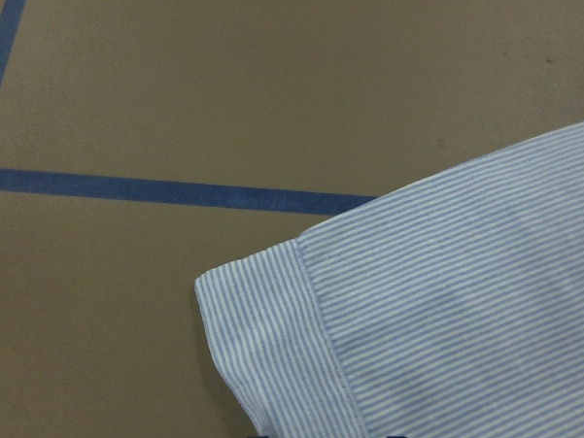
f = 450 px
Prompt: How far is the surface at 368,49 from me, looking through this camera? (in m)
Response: It's about 0.22 m away.

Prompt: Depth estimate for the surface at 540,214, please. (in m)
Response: It's about 0.19 m away.

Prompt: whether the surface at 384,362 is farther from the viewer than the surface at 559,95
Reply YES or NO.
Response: NO

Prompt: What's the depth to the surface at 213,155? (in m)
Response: About 0.20 m from the camera.

